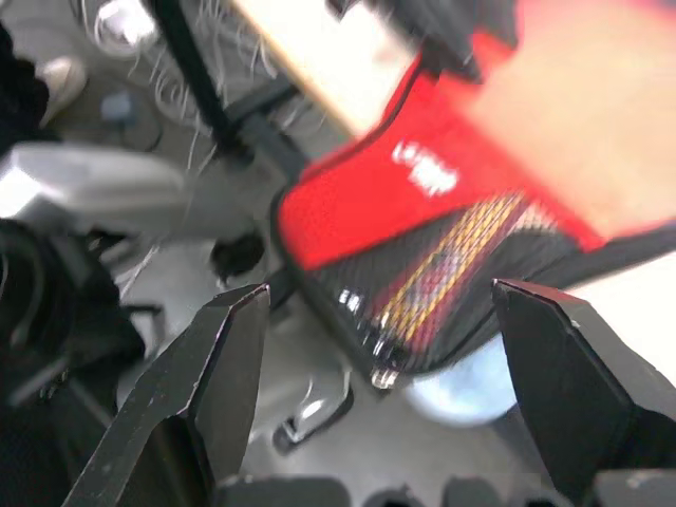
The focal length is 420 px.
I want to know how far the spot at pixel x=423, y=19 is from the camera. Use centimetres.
21.7 cm or so.
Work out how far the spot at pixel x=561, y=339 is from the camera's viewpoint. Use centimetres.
The depth is 7.6 cm.
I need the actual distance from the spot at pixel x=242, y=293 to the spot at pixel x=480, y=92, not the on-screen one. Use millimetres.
Roughly 200 mm in a straight line.
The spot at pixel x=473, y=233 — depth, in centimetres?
Roughly 20.9 cm.
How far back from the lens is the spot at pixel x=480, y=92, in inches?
Roughly 9.2 in from the viewpoint.
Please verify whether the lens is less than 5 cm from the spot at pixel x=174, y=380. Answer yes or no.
No.
